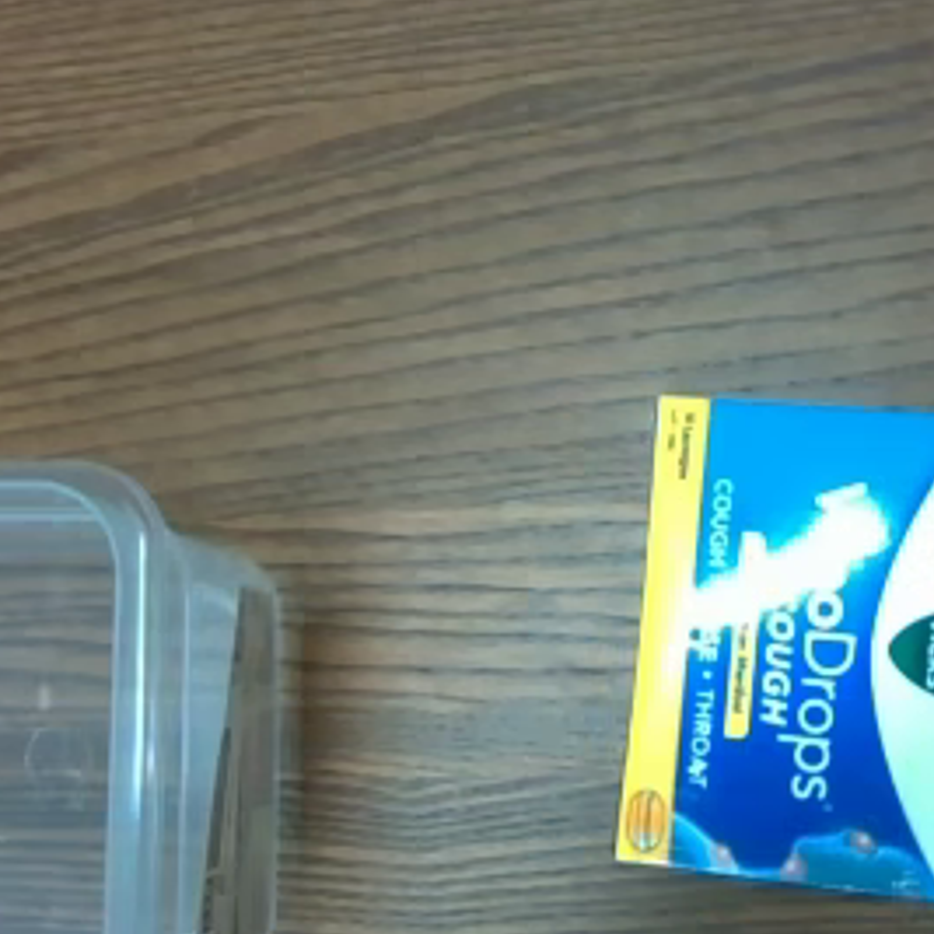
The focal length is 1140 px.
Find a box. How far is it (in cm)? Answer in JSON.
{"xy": [820, 543], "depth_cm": 26.5}
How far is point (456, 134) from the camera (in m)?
0.325
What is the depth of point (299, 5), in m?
0.339
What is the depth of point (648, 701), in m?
0.269
